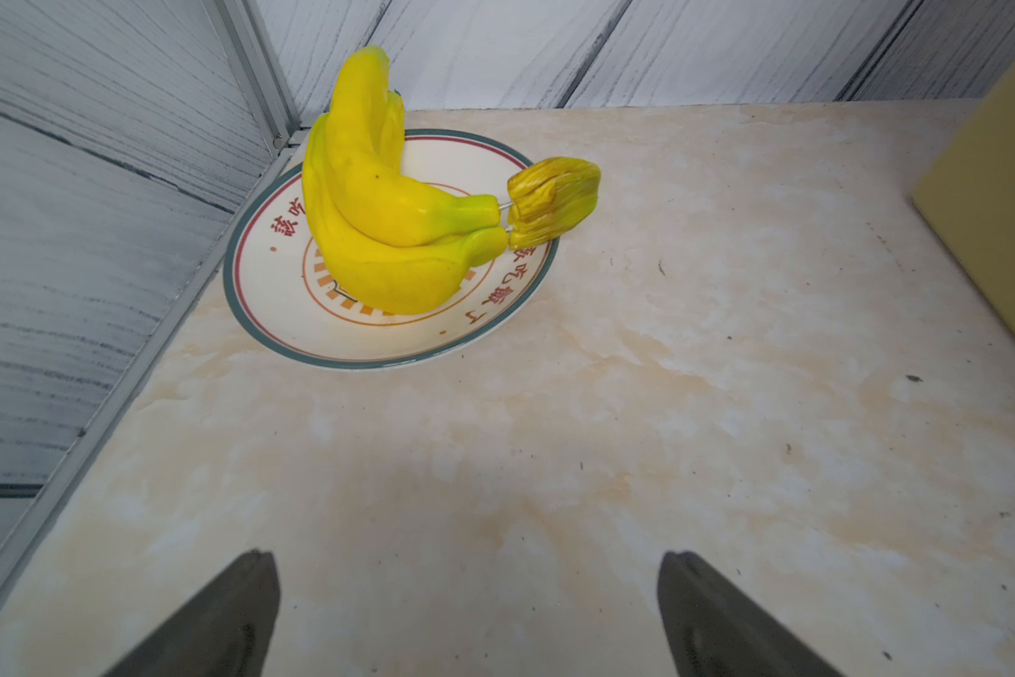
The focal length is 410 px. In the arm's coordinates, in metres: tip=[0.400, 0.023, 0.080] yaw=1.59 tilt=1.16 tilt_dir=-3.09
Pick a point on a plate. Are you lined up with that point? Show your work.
Plate: at (294, 308)
Where the gripper would land if lowered straight down: (470, 614)
Error right in the image ~ -0.092 m
Error up in the image ~ 0.132 m
Image right, in the arm's axes = (cos(yaw), sin(yaw)) = (cos(1.59), sin(1.59)) = (-0.019, 1.000)
Image up, in the arm's axes = (-sin(yaw), cos(yaw)) = (-1.000, -0.019)
Move = error right * image right + error up * image up = -0.092 * (-0.019, 1.000) + 0.132 * (-1.000, -0.019) = (-0.130, -0.095) m
Goal = tip + move = (0.400, 0.023) + (-0.130, -0.095) = (0.270, -0.072) m
Length of the move = sqrt((-0.130)**2 + (-0.095)**2) = 0.161 m
Lined up (within 0.02 m)? 0.161 >= 0.02, so no
